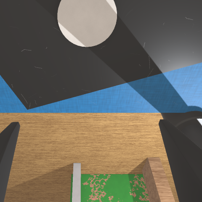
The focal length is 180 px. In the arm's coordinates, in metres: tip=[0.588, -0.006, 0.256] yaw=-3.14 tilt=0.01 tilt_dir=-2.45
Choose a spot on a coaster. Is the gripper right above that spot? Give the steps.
Coaster: pixel (87, 20)
Spot straight below the gripper: (85, 20)
Gap right in the picture ≈ 0.003 m
Gap up in the picture ≈ -0.001 m
Picture right, in the arm's axes = (cos(yaw), sin(yaw)) = (cos(-3.14), sin(-3.14)) = (-1.000, -0.002)
Picture up, in the arm's axes = (-sin(yaw), cos(yaw)) = (0.002, -1.000)
Move = gap right * picture right + gap up * picture up = 0.003 * (-1.000, -0.002) + (-0.001) * (0.002, -1.000) = (-0.003, 0.001) m
Target = tip + move = (0.588, -0.006) + (-0.003, 0.001) = (0.585, -0.005) m
Length of the move = sqrt((-0.003)^2 + 0.001^2) = 0.003 m
Lined up (within 0.02 m)? 0.003 < 0.02, so yes
